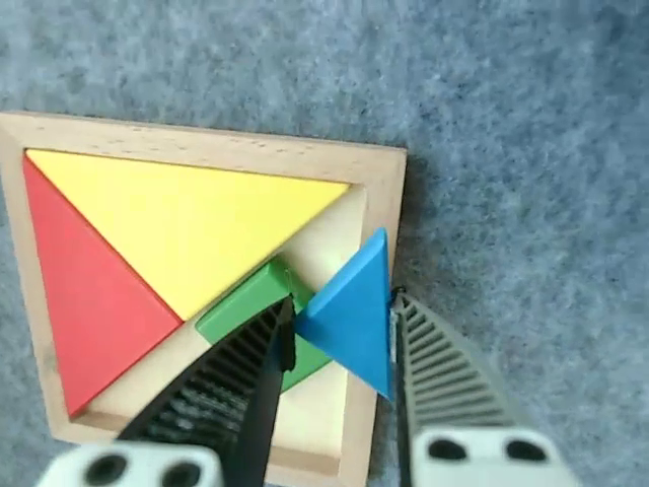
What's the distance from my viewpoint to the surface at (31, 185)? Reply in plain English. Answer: The surface at (31, 185) lies at roughly 0.138 m from the camera.
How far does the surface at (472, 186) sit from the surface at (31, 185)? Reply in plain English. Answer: The real-world distance between the surface at (31, 185) and the surface at (472, 186) is approximately 0.128 m.
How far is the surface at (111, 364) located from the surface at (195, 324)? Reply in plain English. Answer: Measured in 3D, the distance from the surface at (111, 364) to the surface at (195, 324) is 0.036 m.
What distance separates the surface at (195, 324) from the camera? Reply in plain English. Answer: The surface at (195, 324) sits 0.146 m from the camera.
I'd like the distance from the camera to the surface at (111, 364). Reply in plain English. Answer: The distance from the camera to the surface at (111, 364) comes out to 0.156 m.
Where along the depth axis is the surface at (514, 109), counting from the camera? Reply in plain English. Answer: The surface at (514, 109) lies at roughly 0.115 m from the camera.
